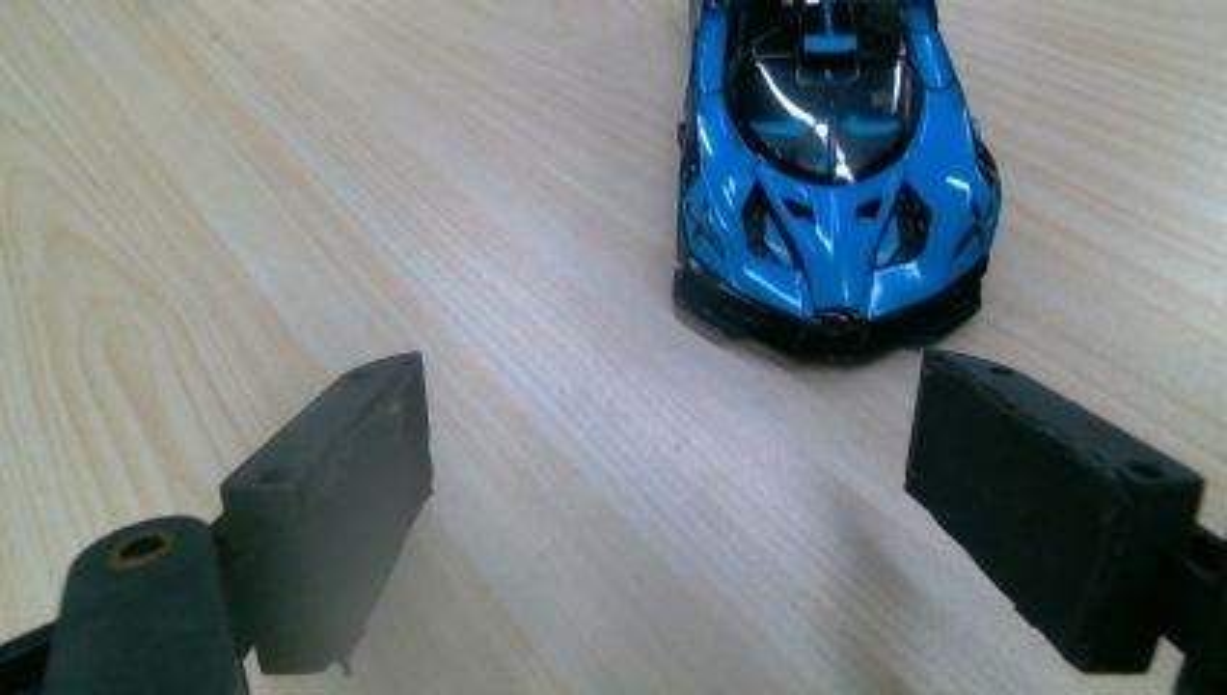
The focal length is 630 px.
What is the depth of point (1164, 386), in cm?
12.7
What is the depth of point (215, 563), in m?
0.058
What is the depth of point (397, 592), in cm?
12.3
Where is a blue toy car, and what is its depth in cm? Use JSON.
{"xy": [840, 195], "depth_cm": 13.4}
